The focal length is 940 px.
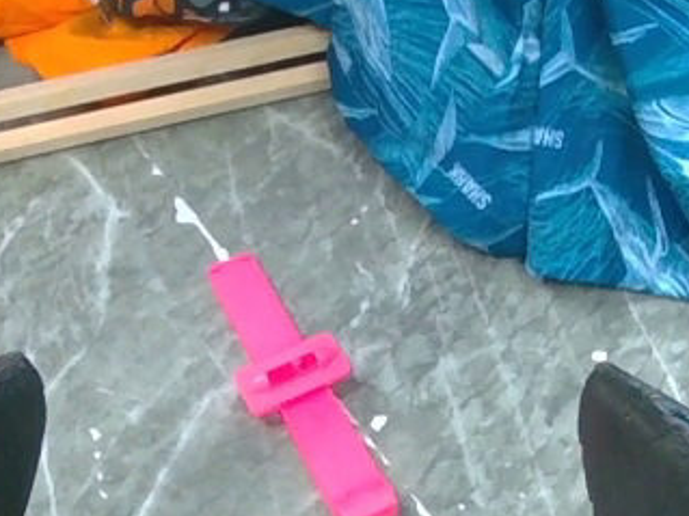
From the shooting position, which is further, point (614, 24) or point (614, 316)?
point (614, 316)

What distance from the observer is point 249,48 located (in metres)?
0.527

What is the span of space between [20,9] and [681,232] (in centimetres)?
40.6

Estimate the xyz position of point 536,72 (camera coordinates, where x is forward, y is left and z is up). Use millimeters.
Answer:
(425, -87, 84)

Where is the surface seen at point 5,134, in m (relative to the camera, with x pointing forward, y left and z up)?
(0.519, 0.189, 0.068)

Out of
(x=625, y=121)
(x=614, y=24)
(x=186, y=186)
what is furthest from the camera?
(x=186, y=186)

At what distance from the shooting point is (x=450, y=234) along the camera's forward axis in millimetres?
495

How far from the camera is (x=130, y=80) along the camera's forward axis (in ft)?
1.688

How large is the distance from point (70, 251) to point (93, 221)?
0.023 metres

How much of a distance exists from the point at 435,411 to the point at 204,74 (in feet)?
0.758

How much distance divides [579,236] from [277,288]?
0.152 m

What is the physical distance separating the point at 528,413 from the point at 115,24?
1.132 ft

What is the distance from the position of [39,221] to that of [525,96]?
26.4 centimetres

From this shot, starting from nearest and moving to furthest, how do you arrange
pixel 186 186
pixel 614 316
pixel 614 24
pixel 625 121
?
pixel 614 24 → pixel 625 121 → pixel 614 316 → pixel 186 186

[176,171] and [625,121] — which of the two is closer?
[625,121]

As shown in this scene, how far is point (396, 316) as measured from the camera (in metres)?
0.463

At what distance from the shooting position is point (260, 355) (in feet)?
1.440

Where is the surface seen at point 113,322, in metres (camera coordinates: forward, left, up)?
(0.462, 0.114, -0.032)

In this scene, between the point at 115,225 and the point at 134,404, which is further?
the point at 115,225

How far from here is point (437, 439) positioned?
0.421 meters

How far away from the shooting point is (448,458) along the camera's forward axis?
41.5 centimetres

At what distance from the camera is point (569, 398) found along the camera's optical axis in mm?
433

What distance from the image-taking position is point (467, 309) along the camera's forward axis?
465 mm
